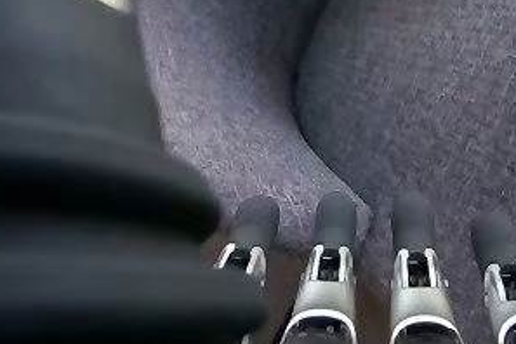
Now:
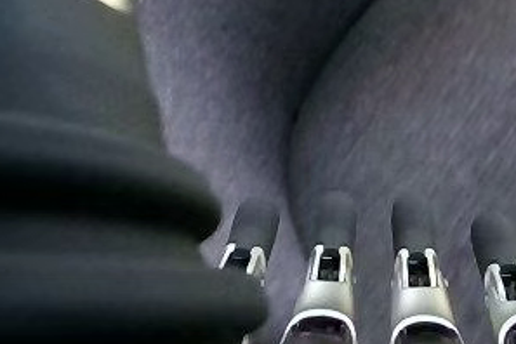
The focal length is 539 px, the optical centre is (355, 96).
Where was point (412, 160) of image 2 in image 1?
[441, 61]
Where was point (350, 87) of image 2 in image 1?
[352, 29]
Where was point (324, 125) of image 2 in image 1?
[332, 69]
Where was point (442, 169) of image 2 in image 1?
[476, 57]
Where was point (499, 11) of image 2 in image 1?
out of view
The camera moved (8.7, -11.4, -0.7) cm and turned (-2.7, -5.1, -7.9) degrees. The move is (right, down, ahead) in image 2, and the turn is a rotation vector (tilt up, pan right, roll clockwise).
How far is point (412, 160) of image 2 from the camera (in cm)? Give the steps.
Match in image 1: (441, 61)
Lens distortion: small
Corrected for the turn = (441, 61) rotated by (2.7, 5.1, 7.9) degrees = (497, 50)
Parallax in y = 50 − 160 = -110 px
Pixels from centre = 50 − 96 = -46 px
Depth = (focal length × move down − pixels from centre × move ahead) / parallax = (539 × (-11.4) − (-46) × (-0.7)) / (-110) = (-6144.6 − 32.2) / (-110) = -6176.8 / (-110) = 56.2 cm
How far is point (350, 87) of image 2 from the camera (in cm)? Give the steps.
Match in image 1: (352, 29)
Lens distortion: small
Corrected for the turn = (352, 29) rotated by (2.7, 5.1, 7.9) degrees = (411, 6)
Parallax in y = 6 − 87 = -81 px
Pixels from centre = 6 − 96 = -90 px
Depth = (focal length × move down − pixels from centre × move ahead) / parallax = (539 × (-11.4) − (-90) × (-0.7)) / (-81) = (-6144.6 − 63) / (-81) = -6207.6 / (-81) = 76.6 cm
